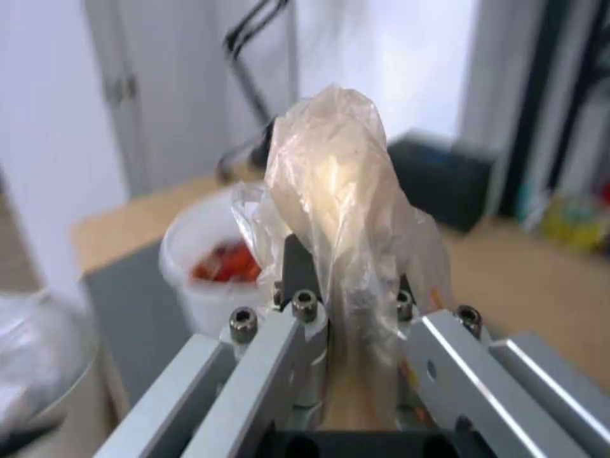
- At what distance from the camera does pixel [112, 284] appear? Use inches. Format: JSON
- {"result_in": 20.0}
- Pixel [485, 236] vs pixel [511, 299], which is nearer the lens? Format: JSON
- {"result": "pixel [511, 299]"}
- Which is nearer to the camera, would you say: pixel [312, 244] or pixel [473, 89]? Format: JSON
- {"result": "pixel [312, 244]"}
- Estimate the distance between the camera and pixel [420, 39]. Use inches. Format: JSON
- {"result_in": 26.7}
- How far back from the lens is pixel [309, 158]? Use inches. Format: JSON
- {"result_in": 4.8}
- Estimate, in the real 3D scene, the distance from pixel [511, 299] to pixel [112, 284]. Use inches. Format: JSON
- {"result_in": 24.7}
